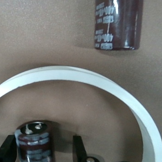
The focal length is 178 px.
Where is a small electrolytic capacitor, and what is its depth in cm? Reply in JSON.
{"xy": [36, 154], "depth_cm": 13.1}
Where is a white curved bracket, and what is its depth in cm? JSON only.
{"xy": [63, 72], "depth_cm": 12.0}
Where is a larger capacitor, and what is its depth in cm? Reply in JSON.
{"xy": [117, 11], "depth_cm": 10.7}
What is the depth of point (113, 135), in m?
0.155
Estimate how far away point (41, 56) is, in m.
0.142
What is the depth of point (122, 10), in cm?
10.7
